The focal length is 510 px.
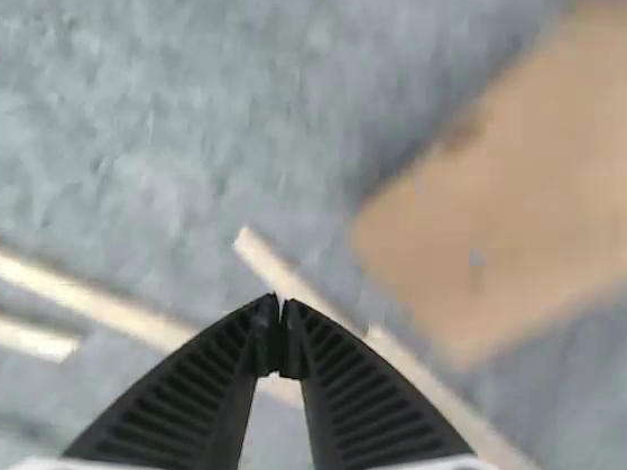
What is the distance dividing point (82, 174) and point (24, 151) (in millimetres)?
20

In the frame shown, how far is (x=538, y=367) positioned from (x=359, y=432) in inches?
5.19

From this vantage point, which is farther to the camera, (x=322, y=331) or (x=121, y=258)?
(x=121, y=258)

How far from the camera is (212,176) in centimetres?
17.3

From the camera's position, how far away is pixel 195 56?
16.4 cm

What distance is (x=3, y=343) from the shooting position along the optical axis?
18.2 cm

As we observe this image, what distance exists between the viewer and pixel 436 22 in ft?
0.545

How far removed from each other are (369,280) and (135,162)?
91mm

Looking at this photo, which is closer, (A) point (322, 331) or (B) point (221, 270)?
(A) point (322, 331)

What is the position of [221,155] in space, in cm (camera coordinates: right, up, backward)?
(-3.1, 2.7, -17.1)

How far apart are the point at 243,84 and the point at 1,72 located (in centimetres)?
7.8

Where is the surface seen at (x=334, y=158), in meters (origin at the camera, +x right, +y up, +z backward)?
(0.007, 0.026, -0.174)

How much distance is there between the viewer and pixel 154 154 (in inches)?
6.71

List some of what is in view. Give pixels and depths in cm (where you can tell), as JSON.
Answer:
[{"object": "chopstick", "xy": [254, 254], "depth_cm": 17.8}, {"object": "blurry paper cup", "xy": [532, 231]}]

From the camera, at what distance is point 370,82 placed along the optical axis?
6.66 inches

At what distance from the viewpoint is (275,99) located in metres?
0.168

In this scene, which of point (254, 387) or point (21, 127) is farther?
point (21, 127)

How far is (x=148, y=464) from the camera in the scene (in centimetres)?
7.9
